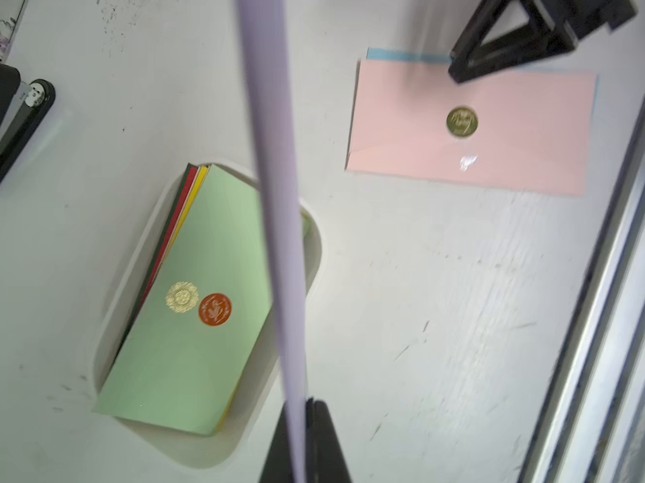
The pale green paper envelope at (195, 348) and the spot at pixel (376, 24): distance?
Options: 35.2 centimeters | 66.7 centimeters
35.2 centimeters
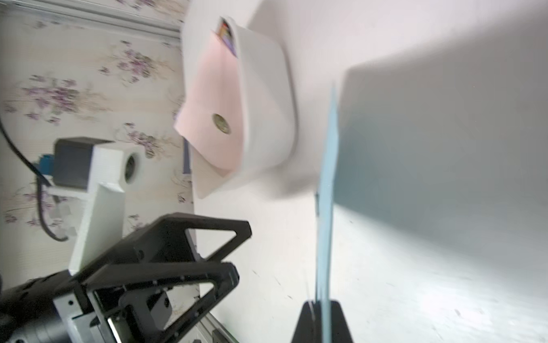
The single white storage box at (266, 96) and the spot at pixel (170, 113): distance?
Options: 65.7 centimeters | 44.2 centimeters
65.7 centimeters
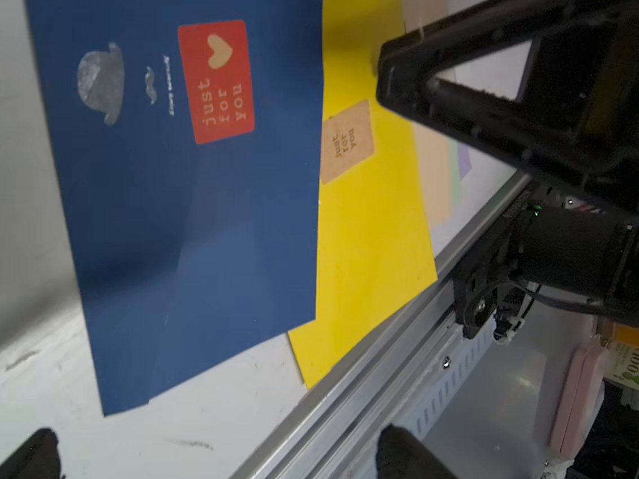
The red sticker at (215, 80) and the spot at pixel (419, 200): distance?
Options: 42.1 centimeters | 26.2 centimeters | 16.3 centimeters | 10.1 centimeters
16.3 centimeters
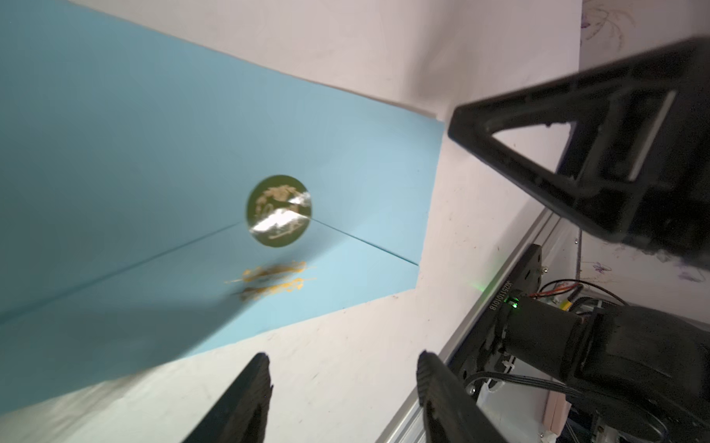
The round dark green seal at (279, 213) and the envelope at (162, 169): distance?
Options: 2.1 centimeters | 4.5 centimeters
4.5 centimeters
